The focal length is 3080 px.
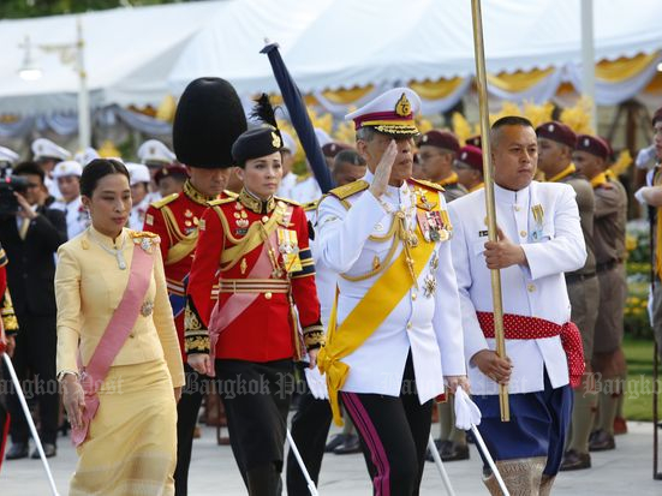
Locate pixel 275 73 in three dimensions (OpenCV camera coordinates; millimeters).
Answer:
(-274, -864, 15250)

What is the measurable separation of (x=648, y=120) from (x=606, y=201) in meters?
24.1

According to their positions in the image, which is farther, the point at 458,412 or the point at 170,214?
the point at 170,214

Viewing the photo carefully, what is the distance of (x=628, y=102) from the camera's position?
4387cm

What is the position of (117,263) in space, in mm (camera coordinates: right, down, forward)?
(-991, 72, 14258)

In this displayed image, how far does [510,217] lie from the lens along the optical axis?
14523 millimetres

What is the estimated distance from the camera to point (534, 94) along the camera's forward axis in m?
36.5

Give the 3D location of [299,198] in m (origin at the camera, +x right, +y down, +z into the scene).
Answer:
(-0.29, -0.46, 28.48)

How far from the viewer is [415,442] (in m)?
13.5

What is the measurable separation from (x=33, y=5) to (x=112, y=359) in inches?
2565

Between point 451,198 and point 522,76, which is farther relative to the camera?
point 522,76

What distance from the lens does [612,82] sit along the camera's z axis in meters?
35.7

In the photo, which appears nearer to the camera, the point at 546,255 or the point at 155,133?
the point at 546,255

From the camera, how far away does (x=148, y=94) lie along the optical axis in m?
48.1

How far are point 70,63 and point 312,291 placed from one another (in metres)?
34.5

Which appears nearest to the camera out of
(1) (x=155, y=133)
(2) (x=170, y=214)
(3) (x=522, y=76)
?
(2) (x=170, y=214)

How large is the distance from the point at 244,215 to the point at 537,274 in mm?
1752

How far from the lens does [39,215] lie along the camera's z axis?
23829 mm

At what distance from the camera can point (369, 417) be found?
13.1 m

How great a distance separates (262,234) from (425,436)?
6.02ft

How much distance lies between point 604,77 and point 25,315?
12.8 metres

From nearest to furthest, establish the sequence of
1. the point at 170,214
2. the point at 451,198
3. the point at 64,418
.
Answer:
the point at 170,214 → the point at 451,198 → the point at 64,418

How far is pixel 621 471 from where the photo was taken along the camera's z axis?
803 inches
